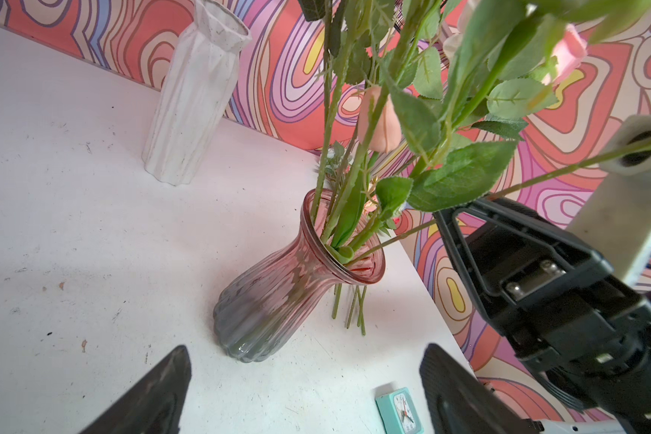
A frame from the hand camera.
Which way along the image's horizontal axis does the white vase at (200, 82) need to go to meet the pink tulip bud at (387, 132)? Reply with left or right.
Right.
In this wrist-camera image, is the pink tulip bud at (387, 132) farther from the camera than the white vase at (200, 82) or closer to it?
Closer.
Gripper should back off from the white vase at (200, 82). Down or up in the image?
Down.
